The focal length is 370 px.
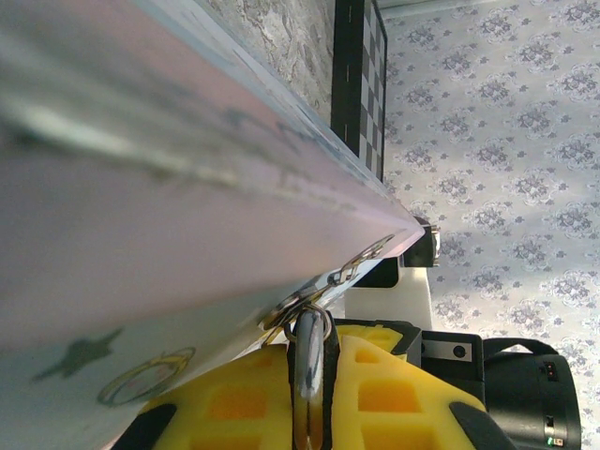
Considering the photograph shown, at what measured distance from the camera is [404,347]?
150mm

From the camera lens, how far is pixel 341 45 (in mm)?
488

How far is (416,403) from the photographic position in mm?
64

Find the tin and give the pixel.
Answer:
(169, 187)

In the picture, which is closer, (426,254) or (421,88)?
(426,254)

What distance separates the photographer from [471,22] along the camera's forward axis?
67.1 cm

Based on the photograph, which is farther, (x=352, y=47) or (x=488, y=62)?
(x=488, y=62)

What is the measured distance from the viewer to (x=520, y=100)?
646 mm

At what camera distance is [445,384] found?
0.069 metres

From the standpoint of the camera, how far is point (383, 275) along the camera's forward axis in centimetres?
20.5

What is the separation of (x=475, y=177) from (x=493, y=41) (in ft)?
0.811

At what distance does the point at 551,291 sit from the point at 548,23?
18.19 inches

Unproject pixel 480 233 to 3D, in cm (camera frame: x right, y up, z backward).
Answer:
(32.2, -1.5, -66.9)

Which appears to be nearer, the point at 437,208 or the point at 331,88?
the point at 331,88

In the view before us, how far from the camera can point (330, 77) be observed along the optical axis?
486 mm

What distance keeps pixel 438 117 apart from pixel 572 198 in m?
0.268

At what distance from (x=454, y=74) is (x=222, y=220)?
742 mm

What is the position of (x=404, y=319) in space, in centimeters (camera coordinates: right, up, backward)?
(5.6, -5.2, -20.6)

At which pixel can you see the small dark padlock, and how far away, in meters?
[311, 367], 0.070 meters
